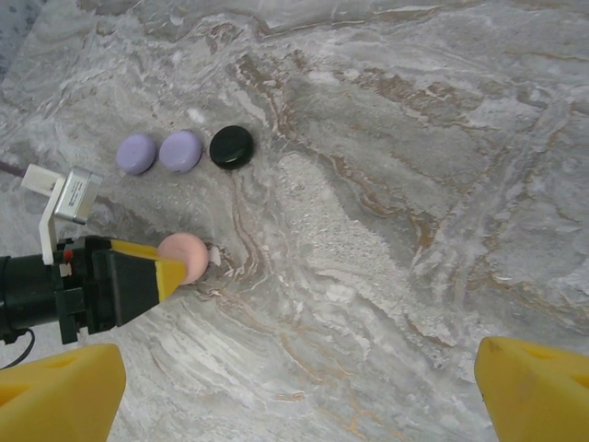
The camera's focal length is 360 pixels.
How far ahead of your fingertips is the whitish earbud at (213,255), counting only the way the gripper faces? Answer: 239 millimetres
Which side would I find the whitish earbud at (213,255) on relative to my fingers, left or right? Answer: left
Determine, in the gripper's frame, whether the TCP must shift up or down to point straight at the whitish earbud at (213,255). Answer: down
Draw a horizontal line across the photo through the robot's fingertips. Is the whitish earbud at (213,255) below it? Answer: no
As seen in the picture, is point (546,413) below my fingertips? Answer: yes
